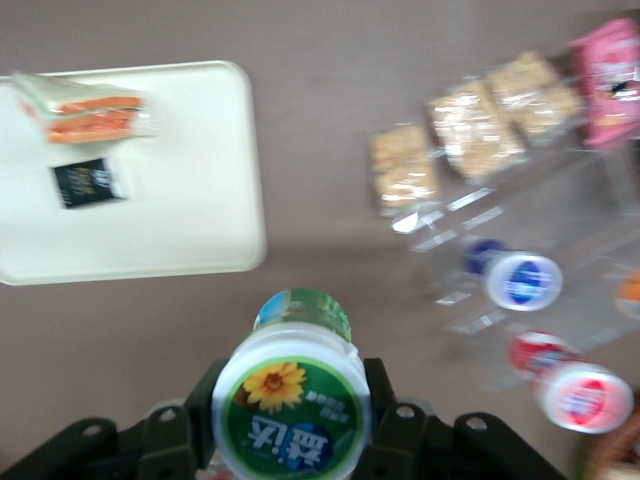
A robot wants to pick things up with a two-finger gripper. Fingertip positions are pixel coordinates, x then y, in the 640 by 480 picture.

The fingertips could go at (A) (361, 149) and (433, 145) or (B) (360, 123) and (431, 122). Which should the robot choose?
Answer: A

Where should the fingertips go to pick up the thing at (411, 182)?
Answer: [[366, 174], [435, 162]]

